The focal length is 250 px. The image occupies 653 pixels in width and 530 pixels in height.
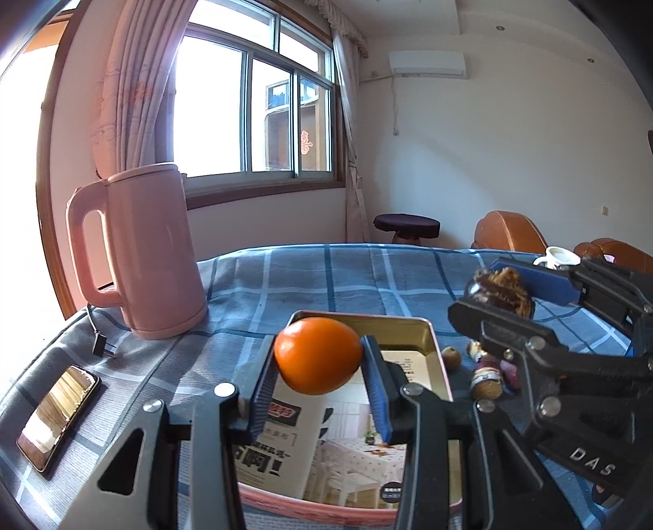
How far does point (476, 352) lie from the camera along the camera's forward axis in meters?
0.226

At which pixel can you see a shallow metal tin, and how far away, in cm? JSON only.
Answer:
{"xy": [425, 338], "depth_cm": 24.7}

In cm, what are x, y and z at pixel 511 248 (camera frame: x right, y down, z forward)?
(102.5, -16.4, 103.4)

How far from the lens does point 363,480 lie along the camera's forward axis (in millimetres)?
132

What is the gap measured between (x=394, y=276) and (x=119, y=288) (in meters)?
0.418

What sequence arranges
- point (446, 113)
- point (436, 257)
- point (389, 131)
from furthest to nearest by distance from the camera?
point (389, 131) → point (446, 113) → point (436, 257)

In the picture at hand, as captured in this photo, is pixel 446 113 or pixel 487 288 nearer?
pixel 487 288

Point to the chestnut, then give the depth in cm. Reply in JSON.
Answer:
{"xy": [504, 291], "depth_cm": 9.0}

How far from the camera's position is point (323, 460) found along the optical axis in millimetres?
149

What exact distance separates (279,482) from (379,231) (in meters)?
2.436

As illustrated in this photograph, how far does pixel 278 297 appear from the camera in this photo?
375 millimetres

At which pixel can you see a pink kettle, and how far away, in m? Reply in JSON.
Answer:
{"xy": [147, 248], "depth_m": 0.257}

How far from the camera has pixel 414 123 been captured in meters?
1.992

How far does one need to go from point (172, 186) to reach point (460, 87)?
269.3 centimetres

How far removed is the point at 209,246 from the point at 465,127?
240.8cm

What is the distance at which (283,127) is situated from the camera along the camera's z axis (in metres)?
1.566

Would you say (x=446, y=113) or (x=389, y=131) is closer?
(x=446, y=113)

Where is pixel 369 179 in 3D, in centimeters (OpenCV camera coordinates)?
(52.5, -104.5, 244.8)

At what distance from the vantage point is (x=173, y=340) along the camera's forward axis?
283 mm

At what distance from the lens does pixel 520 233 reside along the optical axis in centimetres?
103.1

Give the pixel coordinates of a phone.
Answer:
(57, 416)

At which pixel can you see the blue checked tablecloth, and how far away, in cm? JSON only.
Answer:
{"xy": [367, 269], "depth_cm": 41.4}
